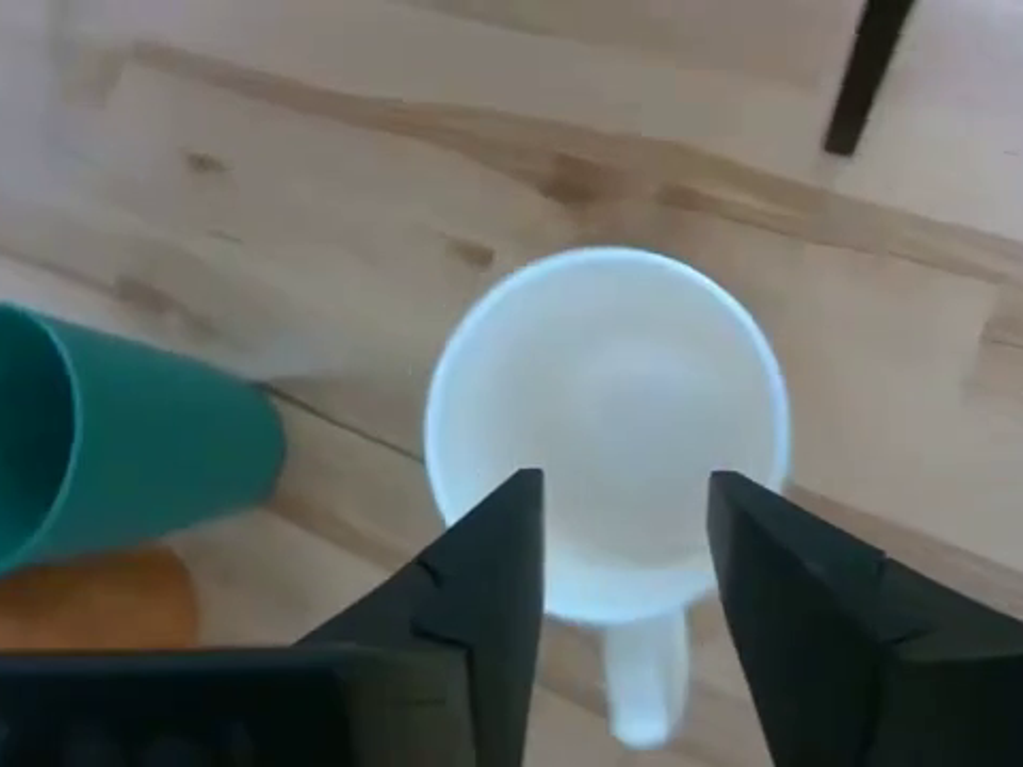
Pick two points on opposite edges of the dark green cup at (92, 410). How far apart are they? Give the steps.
Real span ≈ 6.5 cm
Edge pixels: (92, 331), (92, 550)
Apparent span = 550 - 331 = 219 px
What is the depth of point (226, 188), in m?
0.311
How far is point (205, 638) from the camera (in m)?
0.287
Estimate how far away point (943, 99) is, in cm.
23.9
